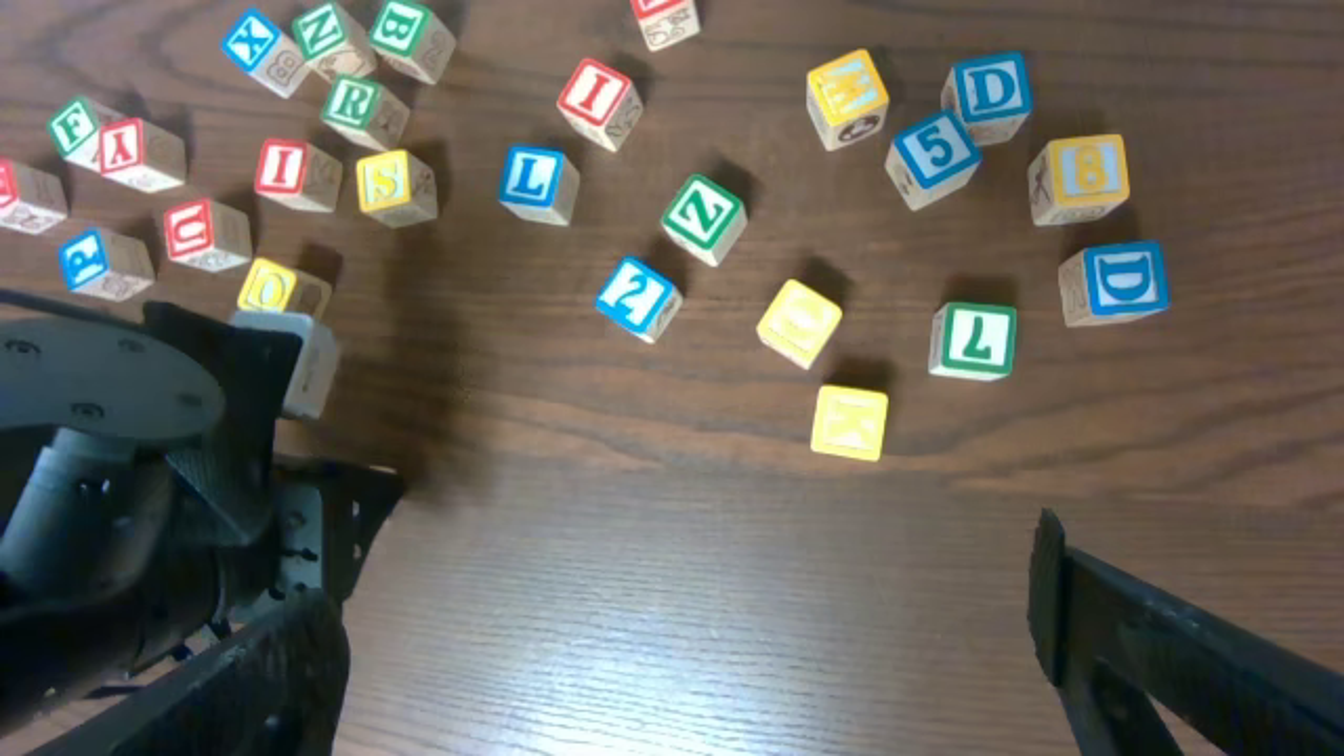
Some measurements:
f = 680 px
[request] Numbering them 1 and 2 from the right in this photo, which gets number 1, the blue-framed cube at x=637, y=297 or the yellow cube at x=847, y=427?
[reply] the yellow cube
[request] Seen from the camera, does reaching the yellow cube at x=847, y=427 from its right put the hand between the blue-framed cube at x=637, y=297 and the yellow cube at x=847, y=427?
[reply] no
